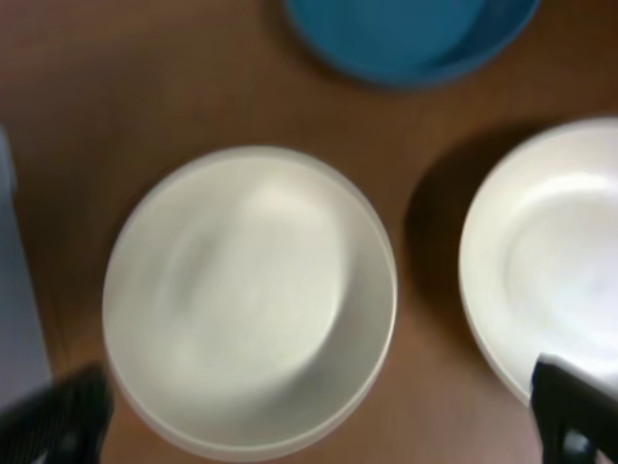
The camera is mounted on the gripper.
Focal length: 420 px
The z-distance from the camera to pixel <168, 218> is 12 inches.
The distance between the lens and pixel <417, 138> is 13 inches.
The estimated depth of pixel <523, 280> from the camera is 12 inches.
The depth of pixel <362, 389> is 12 inches.
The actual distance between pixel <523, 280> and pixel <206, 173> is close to 10 inches.
